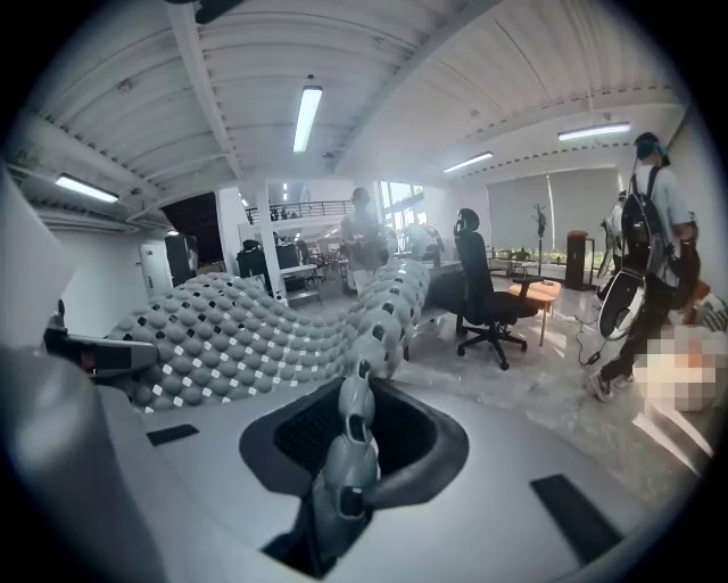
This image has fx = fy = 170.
1. farther from camera: point 491,158 than point 229,180? Reply YES or NO.
YES
2. From the camera, how far is point 372,154? Answer in m.
2.98m
3. Find the distance between point 454,346 and the office chair at 488,302. Answer in m. Write unknown for anything that's not in the picture.
0.58m
